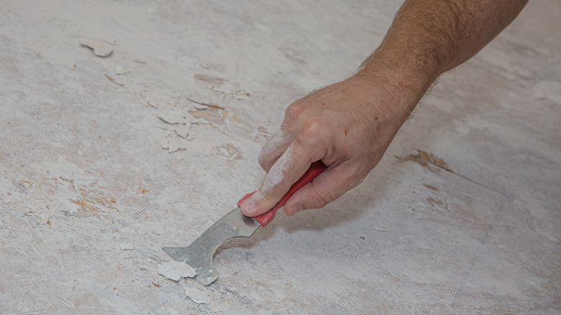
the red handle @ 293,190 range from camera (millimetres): 590
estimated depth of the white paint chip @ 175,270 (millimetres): 573
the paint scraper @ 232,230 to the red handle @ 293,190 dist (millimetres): 59
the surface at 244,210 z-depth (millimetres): 581
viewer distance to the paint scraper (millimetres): 585
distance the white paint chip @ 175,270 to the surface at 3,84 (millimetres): 267
